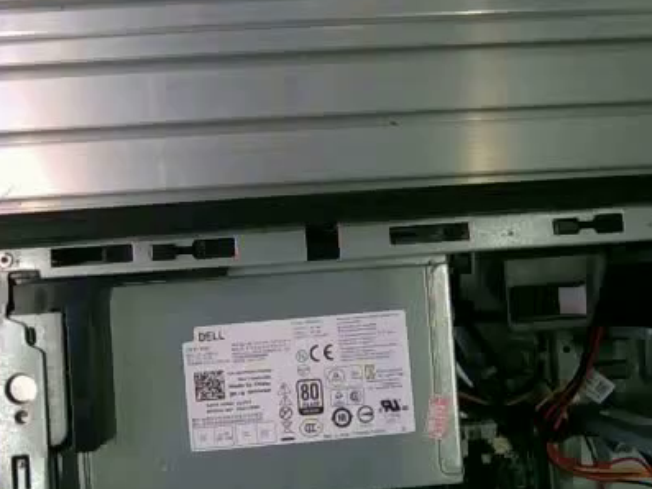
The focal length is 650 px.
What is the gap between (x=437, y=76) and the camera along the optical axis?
1.328ft

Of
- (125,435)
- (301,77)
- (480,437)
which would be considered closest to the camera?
(125,435)

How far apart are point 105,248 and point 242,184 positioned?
0.594ft

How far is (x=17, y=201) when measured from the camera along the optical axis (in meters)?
0.37

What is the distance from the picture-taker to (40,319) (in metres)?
0.20

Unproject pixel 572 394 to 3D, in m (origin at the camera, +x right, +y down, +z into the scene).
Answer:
(0.123, 0.075, 0.330)

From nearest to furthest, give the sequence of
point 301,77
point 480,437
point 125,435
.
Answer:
point 125,435 → point 480,437 → point 301,77

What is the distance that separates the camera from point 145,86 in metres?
0.38

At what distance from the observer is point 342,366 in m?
0.22

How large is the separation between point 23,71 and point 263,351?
26.3 centimetres

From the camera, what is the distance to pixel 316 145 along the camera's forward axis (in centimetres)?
39.2

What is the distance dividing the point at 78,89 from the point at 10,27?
5.6 centimetres

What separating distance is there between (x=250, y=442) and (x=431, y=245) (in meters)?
0.09

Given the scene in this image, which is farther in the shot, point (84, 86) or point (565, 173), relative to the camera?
point (565, 173)

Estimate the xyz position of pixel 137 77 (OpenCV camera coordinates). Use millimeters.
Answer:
(-113, -99, 384)

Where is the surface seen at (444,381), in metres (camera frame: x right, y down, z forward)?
(0.041, 0.048, 0.227)

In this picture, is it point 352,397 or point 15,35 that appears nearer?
point 352,397

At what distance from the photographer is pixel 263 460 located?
0.22 m

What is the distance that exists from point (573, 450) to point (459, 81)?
222mm

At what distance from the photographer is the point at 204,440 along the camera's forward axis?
216 millimetres

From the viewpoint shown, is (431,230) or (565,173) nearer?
(431,230)

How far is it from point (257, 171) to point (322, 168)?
39 millimetres

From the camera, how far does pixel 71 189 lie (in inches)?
14.69
